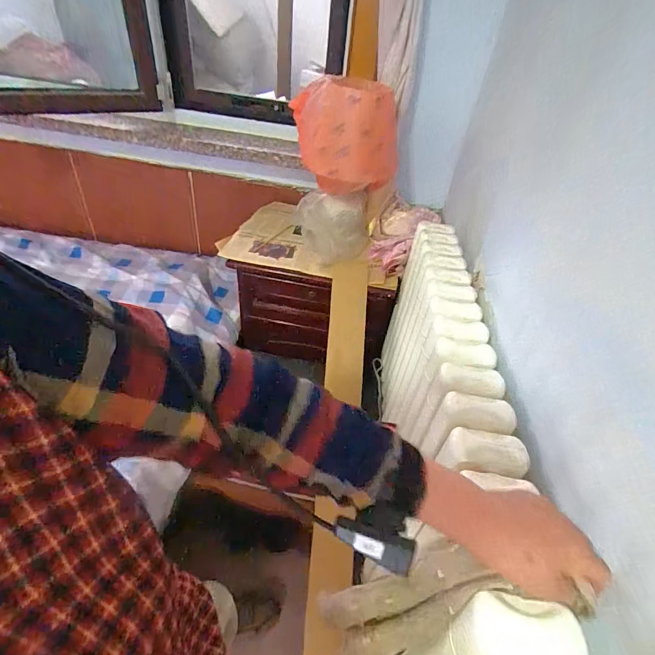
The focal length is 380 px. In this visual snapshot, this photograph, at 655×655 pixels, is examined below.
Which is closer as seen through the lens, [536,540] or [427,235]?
[536,540]

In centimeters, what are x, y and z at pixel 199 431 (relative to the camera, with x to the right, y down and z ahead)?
(-8.8, 7.1, 26.3)

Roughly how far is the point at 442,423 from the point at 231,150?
109.3 cm

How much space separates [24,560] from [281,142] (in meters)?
1.360

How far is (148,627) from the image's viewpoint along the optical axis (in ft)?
0.717

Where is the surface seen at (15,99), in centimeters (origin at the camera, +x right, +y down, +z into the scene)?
(-86.6, -63.4, 107.4)

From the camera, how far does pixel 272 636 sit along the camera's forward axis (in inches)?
39.90

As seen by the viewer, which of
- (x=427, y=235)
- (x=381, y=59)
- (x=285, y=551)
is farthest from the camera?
(x=381, y=59)

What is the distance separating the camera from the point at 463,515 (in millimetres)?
316

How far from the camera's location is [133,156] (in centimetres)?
129.5

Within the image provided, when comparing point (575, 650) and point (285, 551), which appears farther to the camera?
point (285, 551)

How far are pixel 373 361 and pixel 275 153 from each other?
2.442ft

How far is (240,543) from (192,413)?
1054 mm

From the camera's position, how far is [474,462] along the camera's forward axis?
44.2 centimetres

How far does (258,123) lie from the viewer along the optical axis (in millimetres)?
1306

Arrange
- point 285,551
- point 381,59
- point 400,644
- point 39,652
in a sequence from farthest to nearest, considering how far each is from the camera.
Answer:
1. point 381,59
2. point 285,551
3. point 400,644
4. point 39,652

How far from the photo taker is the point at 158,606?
0.770 ft

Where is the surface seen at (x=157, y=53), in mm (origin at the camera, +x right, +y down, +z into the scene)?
(-519, -839, 1173)

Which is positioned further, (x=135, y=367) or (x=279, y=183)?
(x=279, y=183)

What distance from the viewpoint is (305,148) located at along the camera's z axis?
1186mm

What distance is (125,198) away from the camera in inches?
63.82

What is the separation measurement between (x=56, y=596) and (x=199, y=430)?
107mm

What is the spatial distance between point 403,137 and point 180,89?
0.785 meters
